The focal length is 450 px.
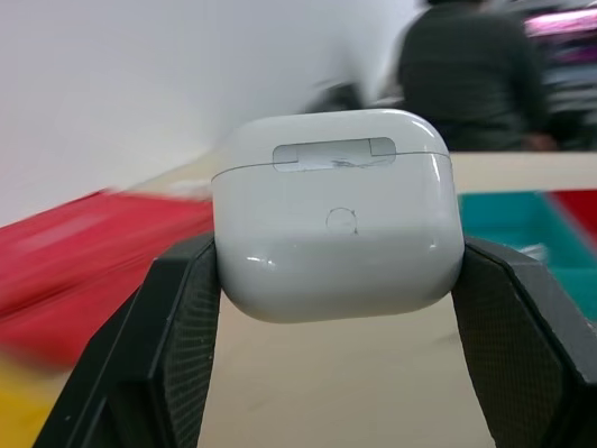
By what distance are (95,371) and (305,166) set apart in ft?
0.179

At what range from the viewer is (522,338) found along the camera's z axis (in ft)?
0.218

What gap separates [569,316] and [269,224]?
0.055 m

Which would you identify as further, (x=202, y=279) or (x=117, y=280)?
(x=117, y=280)

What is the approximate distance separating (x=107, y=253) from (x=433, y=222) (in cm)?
29.9

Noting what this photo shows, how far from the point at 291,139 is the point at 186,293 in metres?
0.040

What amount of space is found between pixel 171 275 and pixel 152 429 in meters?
0.026

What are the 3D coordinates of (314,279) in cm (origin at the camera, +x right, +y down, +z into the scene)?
(0.3, 1.1, 8.8)

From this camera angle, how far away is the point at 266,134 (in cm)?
9.6

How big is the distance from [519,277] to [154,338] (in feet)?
0.194

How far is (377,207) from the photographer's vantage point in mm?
89

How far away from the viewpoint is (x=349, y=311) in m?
0.091

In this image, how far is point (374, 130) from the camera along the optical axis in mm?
94

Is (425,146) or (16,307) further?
(16,307)

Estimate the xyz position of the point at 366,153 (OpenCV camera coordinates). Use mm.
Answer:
(14, -15, 93)

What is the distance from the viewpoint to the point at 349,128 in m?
0.094

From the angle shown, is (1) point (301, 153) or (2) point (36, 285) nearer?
(1) point (301, 153)

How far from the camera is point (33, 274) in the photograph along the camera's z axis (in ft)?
1.039

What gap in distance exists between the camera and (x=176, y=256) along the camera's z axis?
8.7 cm

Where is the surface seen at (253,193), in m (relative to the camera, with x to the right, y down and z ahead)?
(-0.010, -0.006, 0.093)

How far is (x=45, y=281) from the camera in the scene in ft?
0.990
